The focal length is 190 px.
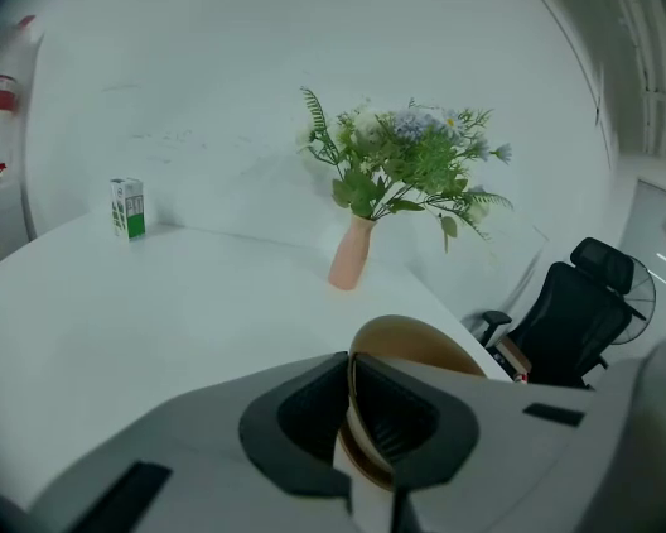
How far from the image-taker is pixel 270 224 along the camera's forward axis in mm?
409

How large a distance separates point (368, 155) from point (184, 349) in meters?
0.310

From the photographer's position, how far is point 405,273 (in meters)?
0.476

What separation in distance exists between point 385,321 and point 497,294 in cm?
97.3

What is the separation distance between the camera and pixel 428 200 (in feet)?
0.799

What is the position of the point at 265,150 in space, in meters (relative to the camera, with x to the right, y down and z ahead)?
(-0.137, -0.227, 0.333)

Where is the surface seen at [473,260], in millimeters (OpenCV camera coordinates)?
(507, -16, 583)

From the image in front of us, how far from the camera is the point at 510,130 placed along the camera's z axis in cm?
36.1

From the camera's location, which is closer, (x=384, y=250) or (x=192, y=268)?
(x=192, y=268)

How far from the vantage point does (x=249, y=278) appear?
0.292 meters

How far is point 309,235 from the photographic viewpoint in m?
0.438

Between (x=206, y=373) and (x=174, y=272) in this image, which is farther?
(x=174, y=272)

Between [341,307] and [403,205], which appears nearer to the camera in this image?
[403,205]

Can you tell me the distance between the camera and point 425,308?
1.143 ft

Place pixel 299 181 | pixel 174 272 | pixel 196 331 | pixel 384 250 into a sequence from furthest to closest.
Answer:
pixel 384 250 → pixel 299 181 → pixel 174 272 → pixel 196 331

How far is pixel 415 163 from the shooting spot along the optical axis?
18.1cm

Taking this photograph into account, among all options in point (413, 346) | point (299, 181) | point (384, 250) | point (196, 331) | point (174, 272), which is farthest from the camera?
point (384, 250)

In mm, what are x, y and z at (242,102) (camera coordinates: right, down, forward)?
(-179, -307, 277)

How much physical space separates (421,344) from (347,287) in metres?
0.203

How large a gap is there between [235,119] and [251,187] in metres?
0.141

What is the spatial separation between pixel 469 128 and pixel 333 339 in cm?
30.1

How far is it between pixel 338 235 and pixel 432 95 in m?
0.409

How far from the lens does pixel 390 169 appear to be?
21.0 centimetres
